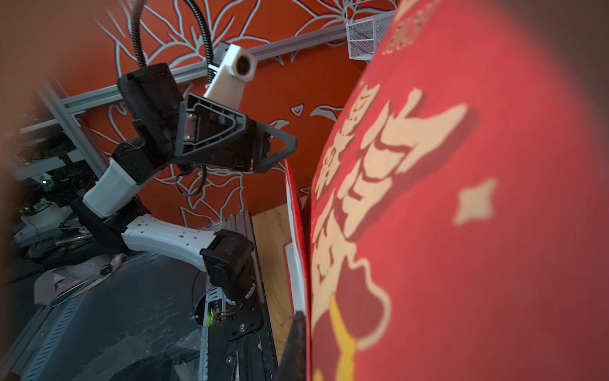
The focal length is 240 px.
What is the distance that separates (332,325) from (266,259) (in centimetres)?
56.7

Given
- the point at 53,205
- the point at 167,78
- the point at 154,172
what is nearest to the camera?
the point at 167,78

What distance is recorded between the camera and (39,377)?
483 millimetres

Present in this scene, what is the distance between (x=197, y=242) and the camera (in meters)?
0.471

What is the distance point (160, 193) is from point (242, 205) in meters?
0.244

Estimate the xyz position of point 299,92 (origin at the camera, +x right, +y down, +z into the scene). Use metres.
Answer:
(-0.013, -0.277, 0.711)

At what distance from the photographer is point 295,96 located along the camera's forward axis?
0.712m

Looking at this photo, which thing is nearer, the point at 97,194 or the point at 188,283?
the point at 97,194

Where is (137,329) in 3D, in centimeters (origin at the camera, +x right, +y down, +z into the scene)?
(-36.5, 28.3, 52.3)

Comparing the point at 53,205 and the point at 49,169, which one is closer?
the point at 49,169

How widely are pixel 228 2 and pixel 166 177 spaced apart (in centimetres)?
46.7

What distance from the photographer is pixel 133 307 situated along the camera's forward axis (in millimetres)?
578

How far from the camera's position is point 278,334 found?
44.5 cm

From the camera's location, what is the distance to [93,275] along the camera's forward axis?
2.259 ft

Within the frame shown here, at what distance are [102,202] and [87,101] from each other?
0.909 ft

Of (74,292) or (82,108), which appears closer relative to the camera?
(82,108)

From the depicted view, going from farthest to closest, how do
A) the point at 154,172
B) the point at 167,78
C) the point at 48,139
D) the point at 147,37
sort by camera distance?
the point at 48,139 → the point at 147,37 → the point at 154,172 → the point at 167,78

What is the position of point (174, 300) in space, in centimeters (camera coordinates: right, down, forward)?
(-30.8, 24.3, 56.8)

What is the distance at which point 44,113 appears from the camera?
2.009ft

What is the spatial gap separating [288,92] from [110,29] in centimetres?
42.5

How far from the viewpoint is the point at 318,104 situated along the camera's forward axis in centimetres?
74.4

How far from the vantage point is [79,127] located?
0.564 metres

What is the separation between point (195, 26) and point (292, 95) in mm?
285
